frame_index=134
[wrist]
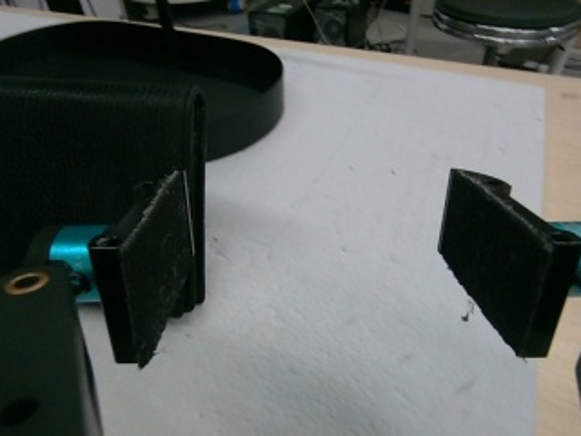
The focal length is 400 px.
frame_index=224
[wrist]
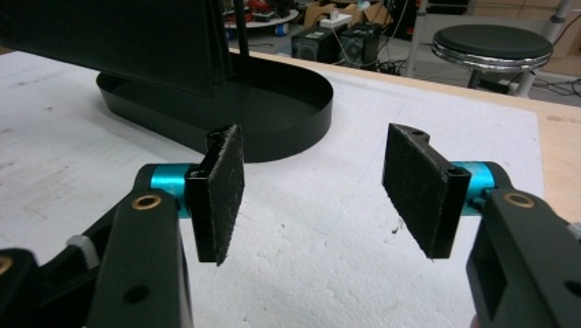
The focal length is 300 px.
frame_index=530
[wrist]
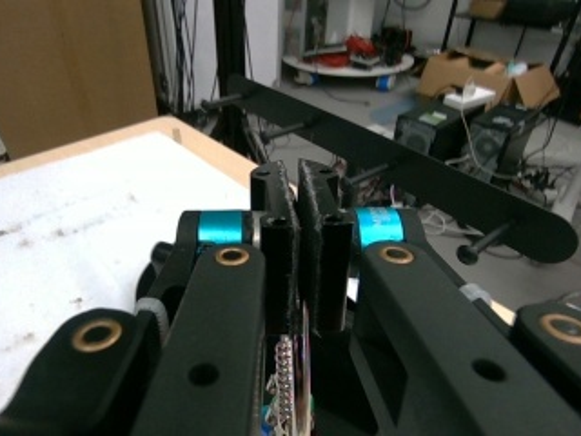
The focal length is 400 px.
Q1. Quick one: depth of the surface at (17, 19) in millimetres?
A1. The depth of the surface at (17, 19) is 1454 millimeters.

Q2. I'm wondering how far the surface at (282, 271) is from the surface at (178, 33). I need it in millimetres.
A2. A string stretched from the surface at (178, 33) to the surface at (282, 271) would measure 1305 millimeters.

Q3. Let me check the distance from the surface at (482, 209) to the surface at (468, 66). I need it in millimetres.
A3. The straight-line distance between the surface at (482, 209) and the surface at (468, 66) is 2588 millimeters.

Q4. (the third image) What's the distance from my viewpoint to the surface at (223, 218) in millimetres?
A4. The surface at (223, 218) has a depth from the camera of 94 millimeters.

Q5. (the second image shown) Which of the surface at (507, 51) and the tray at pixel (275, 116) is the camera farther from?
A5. Of the surface at (507, 51) and the tray at pixel (275, 116), the one with the larger depth is the surface at (507, 51).

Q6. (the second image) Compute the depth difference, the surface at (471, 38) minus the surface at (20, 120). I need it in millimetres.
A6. From the viewpoint, the surface at (471, 38) is farther than the surface at (20, 120) by approximately 522 millimeters.

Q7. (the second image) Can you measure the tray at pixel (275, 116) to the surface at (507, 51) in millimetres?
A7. The actual distance between the tray at pixel (275, 116) and the surface at (507, 51) is close to 795 millimeters.

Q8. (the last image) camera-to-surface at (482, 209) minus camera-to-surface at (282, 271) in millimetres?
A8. Seen from the camera, the surface at (482, 209) lies further off than the surface at (282, 271) by about 108 millimeters.

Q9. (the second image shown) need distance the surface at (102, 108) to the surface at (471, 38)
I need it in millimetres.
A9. A straight line from the surface at (102, 108) to the surface at (471, 38) would be 953 millimeters long.

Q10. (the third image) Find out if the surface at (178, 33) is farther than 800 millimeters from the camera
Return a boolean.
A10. true

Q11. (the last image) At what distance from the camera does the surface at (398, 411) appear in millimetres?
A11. The depth of the surface at (398, 411) is 71 millimeters.

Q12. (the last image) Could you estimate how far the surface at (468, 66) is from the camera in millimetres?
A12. Measured from the camera, the surface at (468, 66) is 2425 millimeters away.

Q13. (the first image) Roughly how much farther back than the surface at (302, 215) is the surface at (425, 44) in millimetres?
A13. With the surface at (302, 215) set to zero depth, the surface at (425, 44) sits at 1833 millimeters.

